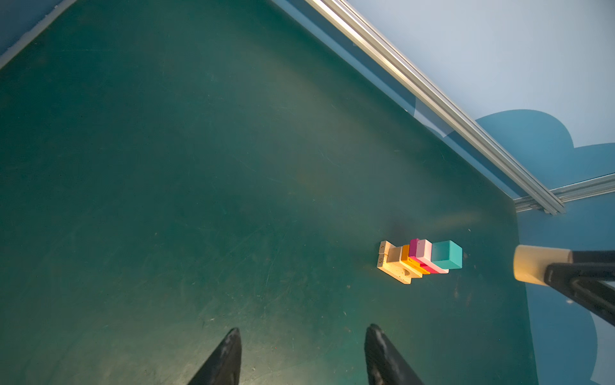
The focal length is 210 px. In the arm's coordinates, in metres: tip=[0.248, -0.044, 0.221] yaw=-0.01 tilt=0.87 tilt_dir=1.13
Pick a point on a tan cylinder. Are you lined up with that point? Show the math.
Tan cylinder: at (532, 257)
Spot straight below the gripper: (226, 303)
Error right in the picture ≈ 0.203 m
Error up in the picture ≈ 0.040 m
Picture right, in the arm's axes = (cos(yaw), sin(yaw)) = (cos(-0.01), sin(-0.01)) = (1.000, -0.010)
Picture up, in the arm's axes = (-sin(yaw), cos(yaw)) = (0.010, 1.000)
Move = error right * picture right + error up * picture up = 0.203 * (1.000, -0.010) + 0.040 * (0.010, 1.000) = (0.203, 0.038) m
New position = tip + move = (0.248, -0.044) + (0.203, 0.038) = (0.451, -0.006) m
Distance to move = sqrt(0.203^2 + 0.038^2) = 0.207 m
Lined up (within 0.02 m)? 0.207 >= 0.02, so no
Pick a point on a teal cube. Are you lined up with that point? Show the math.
Teal cube: at (447, 253)
Spot straight below the gripper: (226, 303)
Error right in the picture ≈ 0.278 m
Error up in the picture ≈ 0.060 m
Picture right, in the arm's axes = (cos(yaw), sin(yaw)) = (cos(-0.01), sin(-0.01)) = (1.000, -0.010)
Picture up, in the arm's axes = (-sin(yaw), cos(yaw)) = (0.010, 1.000)
Move = error right * picture right + error up * picture up = 0.278 * (1.000, -0.010) + 0.060 * (0.010, 1.000) = (0.279, 0.057) m
New position = tip + move = (0.248, -0.044) + (0.279, 0.057) = (0.527, 0.013) m
Distance to move = sqrt(0.279^2 + 0.057^2) = 0.285 m
Lined up (within 0.02 m)? 0.285 >= 0.02, so no
